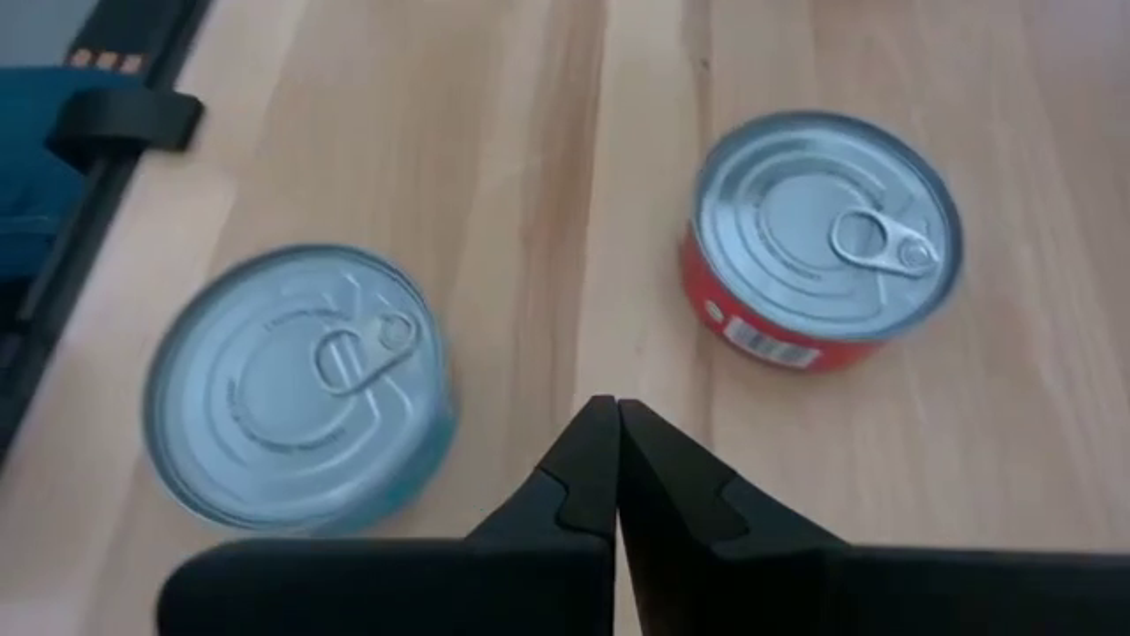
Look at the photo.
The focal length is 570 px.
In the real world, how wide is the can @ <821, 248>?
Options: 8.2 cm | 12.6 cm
8.2 cm
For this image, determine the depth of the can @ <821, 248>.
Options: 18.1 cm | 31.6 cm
18.1 cm
